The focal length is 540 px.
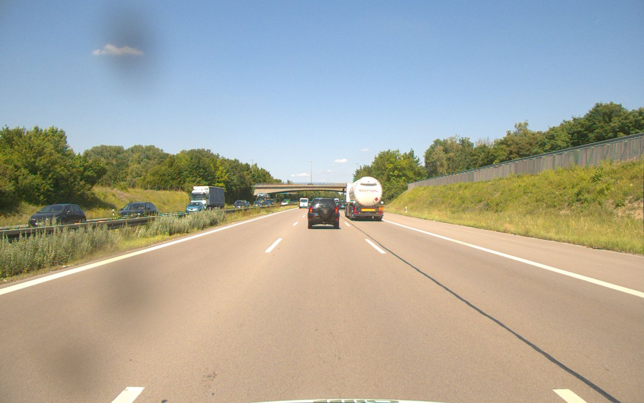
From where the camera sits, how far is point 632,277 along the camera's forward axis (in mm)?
11615

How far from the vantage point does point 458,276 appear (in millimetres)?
11165

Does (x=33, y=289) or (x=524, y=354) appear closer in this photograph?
(x=524, y=354)

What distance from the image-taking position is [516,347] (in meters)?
5.84

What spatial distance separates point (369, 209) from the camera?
1656 inches

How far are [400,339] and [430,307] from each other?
2086 mm

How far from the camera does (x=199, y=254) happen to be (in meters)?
15.3

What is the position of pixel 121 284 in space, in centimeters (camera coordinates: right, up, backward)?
(-368, -147, -969)

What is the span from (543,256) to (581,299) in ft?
24.7

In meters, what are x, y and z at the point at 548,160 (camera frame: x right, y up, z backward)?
(18.24, 2.99, -44.58)

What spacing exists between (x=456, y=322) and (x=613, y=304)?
3.11 meters

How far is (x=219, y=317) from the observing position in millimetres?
7173

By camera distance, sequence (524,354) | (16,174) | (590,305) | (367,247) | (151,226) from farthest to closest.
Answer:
(16,174) > (151,226) > (367,247) > (590,305) > (524,354)

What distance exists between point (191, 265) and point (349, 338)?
744 cm

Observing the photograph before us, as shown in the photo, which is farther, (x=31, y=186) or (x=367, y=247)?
(x=31, y=186)

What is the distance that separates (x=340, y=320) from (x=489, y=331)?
1.84 m

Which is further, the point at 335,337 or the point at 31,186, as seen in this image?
the point at 31,186

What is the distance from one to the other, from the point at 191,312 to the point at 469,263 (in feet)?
27.5

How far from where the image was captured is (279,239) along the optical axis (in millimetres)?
21399

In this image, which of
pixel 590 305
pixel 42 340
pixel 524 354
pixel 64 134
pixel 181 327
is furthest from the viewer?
pixel 64 134

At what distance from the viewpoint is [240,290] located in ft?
30.3

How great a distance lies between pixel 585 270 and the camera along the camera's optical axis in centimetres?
1268

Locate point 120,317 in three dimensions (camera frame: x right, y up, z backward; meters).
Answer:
(-2.71, -1.49, -7.09)
